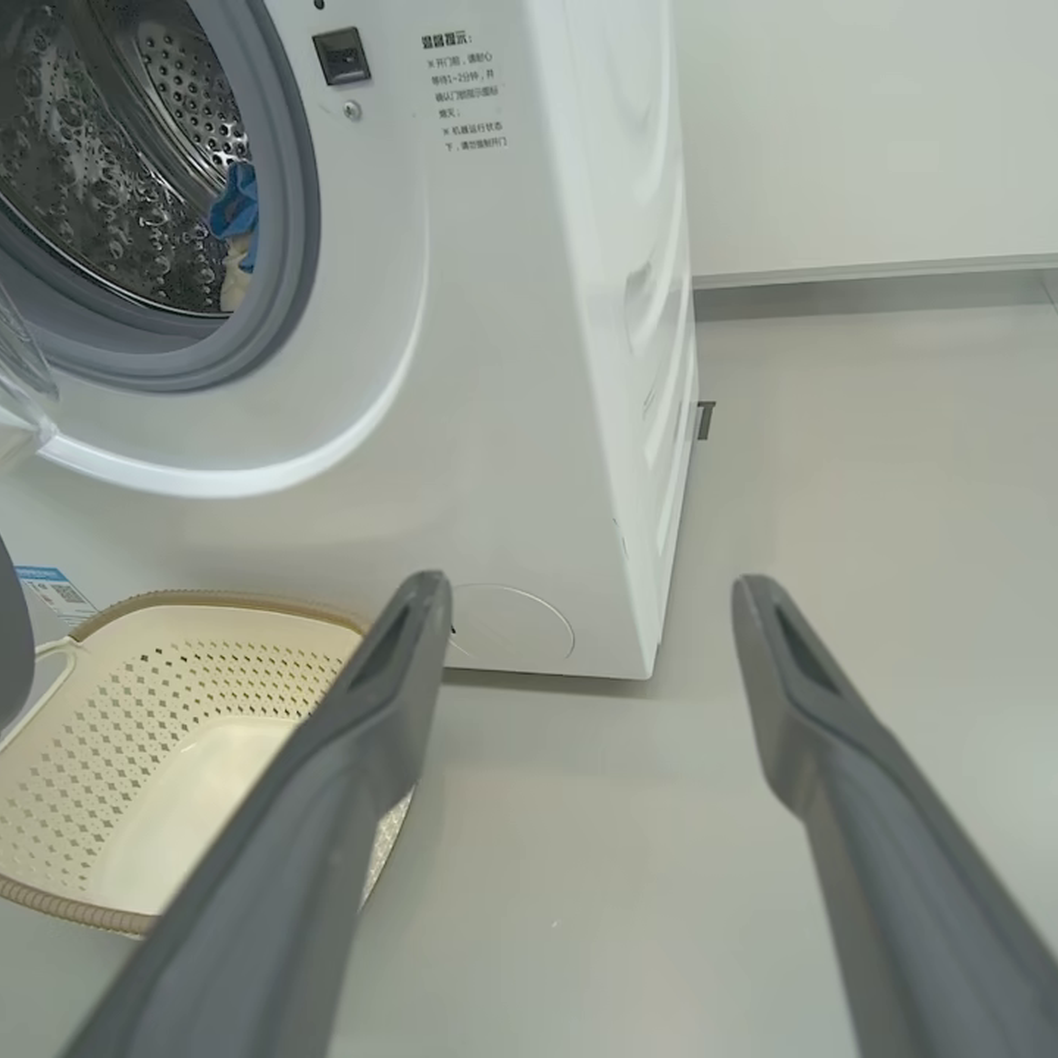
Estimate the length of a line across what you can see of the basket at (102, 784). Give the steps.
Actual size ≈ 23.9 cm
Edge pixels: (15, 902), (239, 600)
Size in pixels = √((239 - 15)² + (902 - 600)²) = 376 px
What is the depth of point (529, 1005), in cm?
45.1
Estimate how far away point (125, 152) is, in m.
0.671
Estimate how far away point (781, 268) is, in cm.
95.8
